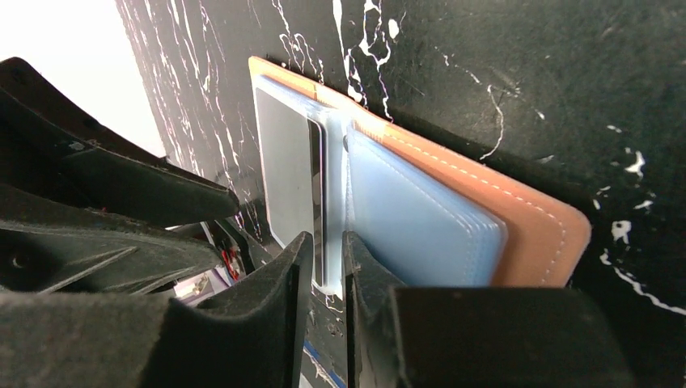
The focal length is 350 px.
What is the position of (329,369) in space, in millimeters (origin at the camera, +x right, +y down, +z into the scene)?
(-10, 124, 252)

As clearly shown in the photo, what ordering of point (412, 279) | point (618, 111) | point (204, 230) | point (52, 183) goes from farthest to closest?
point (204, 230) → point (52, 183) → point (412, 279) → point (618, 111)

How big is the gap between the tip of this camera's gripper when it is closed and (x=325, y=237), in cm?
0.2

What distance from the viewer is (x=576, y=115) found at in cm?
6.7

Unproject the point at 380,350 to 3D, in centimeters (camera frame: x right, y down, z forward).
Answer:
(0.5, 2.1, 4.9)

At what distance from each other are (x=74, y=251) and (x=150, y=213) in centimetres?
4.4

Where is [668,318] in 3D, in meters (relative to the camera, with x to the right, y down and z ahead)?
(0.061, 0.023, 0.065)

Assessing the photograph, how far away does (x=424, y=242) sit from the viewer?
10.0 cm

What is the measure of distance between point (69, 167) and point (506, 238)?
19.9 centimetres

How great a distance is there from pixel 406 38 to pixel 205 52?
19.5 cm

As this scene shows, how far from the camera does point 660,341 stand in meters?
0.07

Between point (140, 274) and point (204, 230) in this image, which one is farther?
point (204, 230)

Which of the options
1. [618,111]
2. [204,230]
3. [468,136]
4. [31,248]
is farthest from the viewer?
[204,230]

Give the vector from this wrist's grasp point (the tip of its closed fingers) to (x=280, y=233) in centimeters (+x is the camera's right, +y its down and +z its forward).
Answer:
(-2.8, 0.2, 4.7)

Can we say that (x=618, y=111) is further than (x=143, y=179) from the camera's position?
No

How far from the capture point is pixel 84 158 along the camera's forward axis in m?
0.17

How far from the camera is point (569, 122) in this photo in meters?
0.07

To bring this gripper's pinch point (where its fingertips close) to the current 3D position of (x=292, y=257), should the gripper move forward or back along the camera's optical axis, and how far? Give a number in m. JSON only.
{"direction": "back", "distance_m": 0.039}

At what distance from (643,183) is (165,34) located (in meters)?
0.37

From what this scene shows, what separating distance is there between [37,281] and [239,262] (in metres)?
0.23

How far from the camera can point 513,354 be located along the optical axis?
0.03 metres

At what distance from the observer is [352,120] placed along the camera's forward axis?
0.389 feet

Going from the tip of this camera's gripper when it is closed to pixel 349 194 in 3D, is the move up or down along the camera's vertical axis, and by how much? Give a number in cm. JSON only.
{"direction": "up", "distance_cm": 1.9}

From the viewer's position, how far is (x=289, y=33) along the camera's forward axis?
0.14 m

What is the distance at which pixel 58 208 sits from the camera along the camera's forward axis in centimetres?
13.9

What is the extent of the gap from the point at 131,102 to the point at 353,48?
607 mm

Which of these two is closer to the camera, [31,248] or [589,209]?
[589,209]
